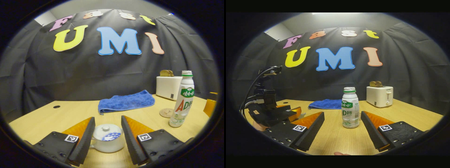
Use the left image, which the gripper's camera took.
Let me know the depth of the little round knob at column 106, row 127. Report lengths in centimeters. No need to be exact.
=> 12 centimeters
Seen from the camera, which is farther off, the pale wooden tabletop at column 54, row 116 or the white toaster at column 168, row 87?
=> the white toaster
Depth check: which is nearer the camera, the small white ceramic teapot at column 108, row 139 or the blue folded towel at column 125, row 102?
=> the small white ceramic teapot
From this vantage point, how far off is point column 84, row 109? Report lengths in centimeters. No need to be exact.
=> 41 centimeters
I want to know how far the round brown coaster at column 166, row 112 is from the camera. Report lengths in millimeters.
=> 252 millimeters
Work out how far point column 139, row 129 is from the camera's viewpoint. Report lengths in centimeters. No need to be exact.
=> 8 centimeters
